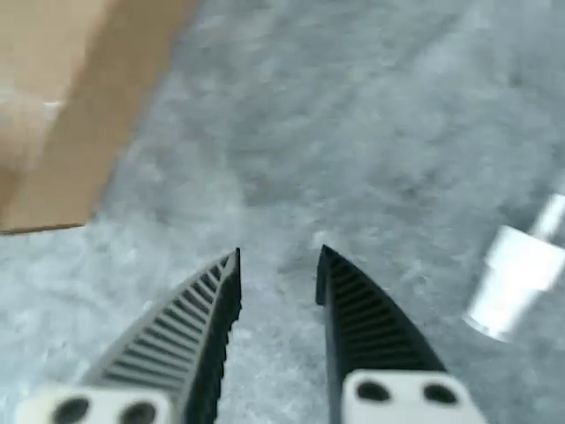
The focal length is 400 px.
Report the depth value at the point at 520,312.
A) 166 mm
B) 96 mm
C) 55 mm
A)
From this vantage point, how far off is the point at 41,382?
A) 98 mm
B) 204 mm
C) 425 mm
B)
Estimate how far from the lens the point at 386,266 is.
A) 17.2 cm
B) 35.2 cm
A)
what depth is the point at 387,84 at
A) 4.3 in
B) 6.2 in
B)
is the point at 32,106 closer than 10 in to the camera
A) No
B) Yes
B)
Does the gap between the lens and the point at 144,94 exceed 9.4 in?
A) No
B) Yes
A)
